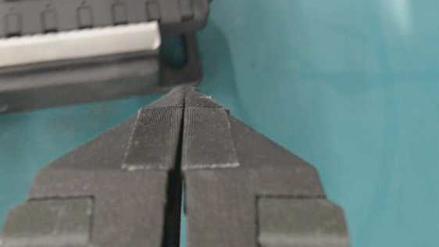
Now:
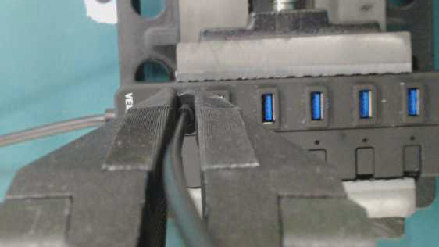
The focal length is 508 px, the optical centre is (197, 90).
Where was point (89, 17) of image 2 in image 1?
out of view
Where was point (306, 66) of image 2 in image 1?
out of view
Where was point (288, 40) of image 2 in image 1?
out of view
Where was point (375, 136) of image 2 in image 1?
out of view
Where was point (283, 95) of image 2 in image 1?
out of view
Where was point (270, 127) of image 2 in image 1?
out of view
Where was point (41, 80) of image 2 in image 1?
out of view
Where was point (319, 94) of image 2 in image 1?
out of view
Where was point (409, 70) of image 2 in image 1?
out of view
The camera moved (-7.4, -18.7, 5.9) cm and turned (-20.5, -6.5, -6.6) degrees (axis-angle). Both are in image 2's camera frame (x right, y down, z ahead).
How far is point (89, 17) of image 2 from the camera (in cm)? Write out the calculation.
In image 1: out of view, so can't triangulate
Depth by eye ≈ 26.7 cm
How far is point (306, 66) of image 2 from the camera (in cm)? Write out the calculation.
In image 1: out of view, so can't triangulate
Depth by eye ≈ 21.6 cm
